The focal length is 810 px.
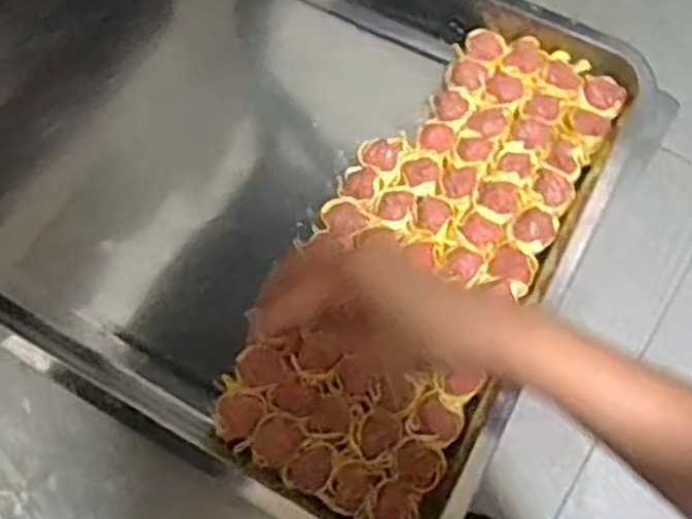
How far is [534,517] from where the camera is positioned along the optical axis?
1318mm

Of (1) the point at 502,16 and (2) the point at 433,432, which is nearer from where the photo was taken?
(2) the point at 433,432

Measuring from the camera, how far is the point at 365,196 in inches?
21.98

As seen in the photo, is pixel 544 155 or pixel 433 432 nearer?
pixel 433 432

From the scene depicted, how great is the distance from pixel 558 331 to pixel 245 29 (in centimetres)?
82.6

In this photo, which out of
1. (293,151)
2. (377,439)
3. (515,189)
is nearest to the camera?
(377,439)

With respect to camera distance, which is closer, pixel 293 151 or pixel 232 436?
pixel 232 436

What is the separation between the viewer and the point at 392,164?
56.9 centimetres

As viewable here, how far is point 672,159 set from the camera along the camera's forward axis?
4.813 ft

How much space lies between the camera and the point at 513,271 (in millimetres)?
538

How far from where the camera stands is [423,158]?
0.568 metres

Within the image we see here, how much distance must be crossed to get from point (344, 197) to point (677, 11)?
57.34 inches

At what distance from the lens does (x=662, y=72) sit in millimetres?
1766

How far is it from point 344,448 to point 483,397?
9.3cm

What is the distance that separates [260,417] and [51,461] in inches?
5.70

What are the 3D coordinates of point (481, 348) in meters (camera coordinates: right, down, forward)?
(0.067, 0.043, 0.407)

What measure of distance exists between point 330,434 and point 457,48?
0.297 meters

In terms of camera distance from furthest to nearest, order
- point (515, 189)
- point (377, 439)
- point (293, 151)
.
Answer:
point (293, 151), point (515, 189), point (377, 439)

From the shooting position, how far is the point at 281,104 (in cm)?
117.9

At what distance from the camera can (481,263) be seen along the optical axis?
54.3cm

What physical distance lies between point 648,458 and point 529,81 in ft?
0.958

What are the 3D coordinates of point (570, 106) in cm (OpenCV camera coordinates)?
(16.0, -11.0, 57.4)

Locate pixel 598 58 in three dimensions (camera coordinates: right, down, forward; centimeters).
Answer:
(18.4, -14.7, 58.1)
